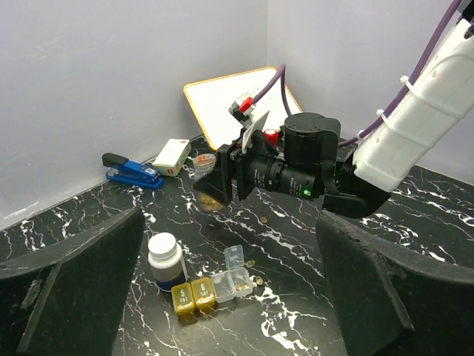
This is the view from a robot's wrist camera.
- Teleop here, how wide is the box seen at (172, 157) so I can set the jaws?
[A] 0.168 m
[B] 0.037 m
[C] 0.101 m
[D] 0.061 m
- [D]
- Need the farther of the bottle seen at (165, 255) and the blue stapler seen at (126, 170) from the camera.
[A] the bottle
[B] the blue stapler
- [B]
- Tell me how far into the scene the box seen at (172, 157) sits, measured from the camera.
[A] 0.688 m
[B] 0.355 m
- [A]
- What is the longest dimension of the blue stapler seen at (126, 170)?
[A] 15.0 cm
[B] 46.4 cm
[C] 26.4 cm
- [A]
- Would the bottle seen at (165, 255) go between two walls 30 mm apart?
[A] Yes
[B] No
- [B]
